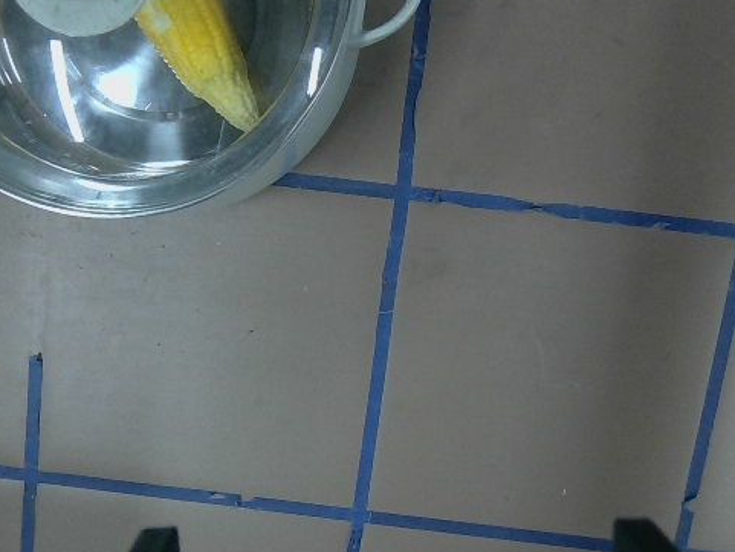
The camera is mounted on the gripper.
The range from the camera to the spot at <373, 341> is 50.3 centimetres.
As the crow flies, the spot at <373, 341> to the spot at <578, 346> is 14.3 centimetres.
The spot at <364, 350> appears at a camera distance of 50.4 centimetres.
